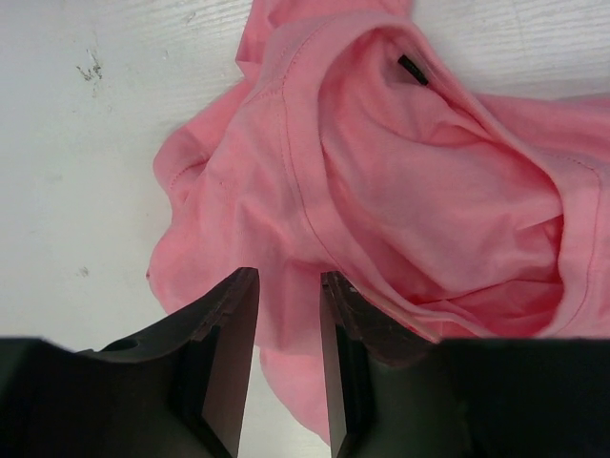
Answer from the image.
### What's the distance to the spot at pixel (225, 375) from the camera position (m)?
0.10 m

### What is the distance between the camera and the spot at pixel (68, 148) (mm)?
222 mm

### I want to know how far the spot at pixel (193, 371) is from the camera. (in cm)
7 cm

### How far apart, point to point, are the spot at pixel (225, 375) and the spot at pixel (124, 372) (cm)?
6 cm

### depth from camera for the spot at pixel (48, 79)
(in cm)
20 cm

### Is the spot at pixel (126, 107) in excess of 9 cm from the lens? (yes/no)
yes

